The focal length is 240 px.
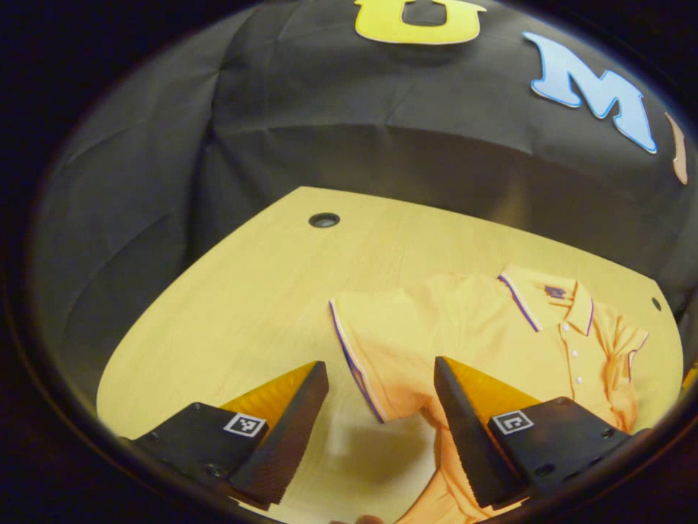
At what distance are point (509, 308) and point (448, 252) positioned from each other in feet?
0.469

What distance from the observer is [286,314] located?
24.4 cm

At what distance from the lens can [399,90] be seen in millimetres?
361

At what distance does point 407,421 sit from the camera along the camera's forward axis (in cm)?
14.2

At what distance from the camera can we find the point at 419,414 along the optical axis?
14.6cm

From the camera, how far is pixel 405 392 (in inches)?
6.50

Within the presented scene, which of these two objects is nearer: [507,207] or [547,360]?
[547,360]

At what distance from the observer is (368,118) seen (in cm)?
42.3

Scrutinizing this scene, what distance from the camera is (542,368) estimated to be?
15.6 cm

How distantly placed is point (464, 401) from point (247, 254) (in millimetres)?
343

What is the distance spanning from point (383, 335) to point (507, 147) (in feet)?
1.546

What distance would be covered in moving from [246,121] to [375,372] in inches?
28.99

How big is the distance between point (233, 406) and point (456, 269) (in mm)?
322

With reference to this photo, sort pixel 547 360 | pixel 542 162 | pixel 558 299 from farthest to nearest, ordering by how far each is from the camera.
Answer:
pixel 542 162, pixel 558 299, pixel 547 360

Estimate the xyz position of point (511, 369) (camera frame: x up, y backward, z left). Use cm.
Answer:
(-12.3, -16.6, -15.7)

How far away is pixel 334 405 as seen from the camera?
157 millimetres

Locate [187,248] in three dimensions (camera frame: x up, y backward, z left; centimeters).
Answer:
(5.6, -68.6, 58.0)

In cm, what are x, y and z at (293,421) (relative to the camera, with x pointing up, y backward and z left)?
(-7.6, -7.5, 2.7)

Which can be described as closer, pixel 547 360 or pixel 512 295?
pixel 547 360

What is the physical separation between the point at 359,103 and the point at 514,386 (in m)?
0.615

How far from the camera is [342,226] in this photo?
405 millimetres

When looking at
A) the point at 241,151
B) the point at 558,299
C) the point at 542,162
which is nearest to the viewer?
the point at 558,299
